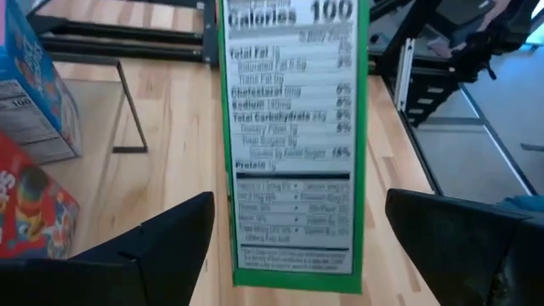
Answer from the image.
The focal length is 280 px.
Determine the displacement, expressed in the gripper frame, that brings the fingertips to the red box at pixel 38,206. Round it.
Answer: Shift 17 cm left, 4 cm down and 6 cm forward.
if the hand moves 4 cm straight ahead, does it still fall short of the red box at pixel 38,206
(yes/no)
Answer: yes
